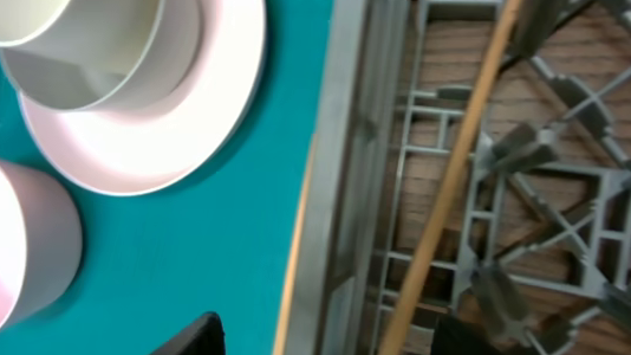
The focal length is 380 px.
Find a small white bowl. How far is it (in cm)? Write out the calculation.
Position in the image: (7, 185)
Edge pixels: (17, 166), (17, 321)
Span in the image = 321 − 166 = 155 px
Actual span ≈ 9.4 cm
Distance = focal length × actual span ÷ span in the image = 380 × 9.4 ÷ 155 = 23.0 cm
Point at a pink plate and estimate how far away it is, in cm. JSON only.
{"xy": [123, 153], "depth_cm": 24.8}
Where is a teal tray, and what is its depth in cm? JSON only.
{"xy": [189, 243], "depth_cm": 24.1}
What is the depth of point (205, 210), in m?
0.24
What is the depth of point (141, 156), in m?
0.24
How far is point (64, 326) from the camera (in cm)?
27.2
